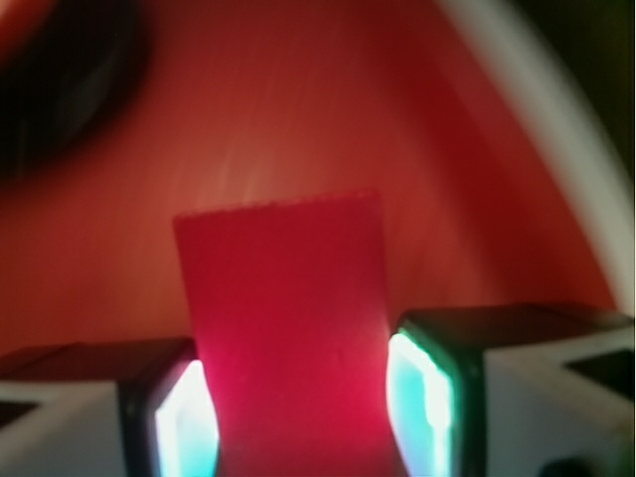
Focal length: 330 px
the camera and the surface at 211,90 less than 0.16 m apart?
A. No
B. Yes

B

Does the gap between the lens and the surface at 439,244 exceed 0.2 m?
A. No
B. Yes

A

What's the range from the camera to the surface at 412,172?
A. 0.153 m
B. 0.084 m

B

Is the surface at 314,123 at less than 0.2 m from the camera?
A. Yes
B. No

A

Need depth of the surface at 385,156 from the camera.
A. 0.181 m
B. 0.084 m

B

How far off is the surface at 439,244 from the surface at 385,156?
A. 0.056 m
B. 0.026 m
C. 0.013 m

B

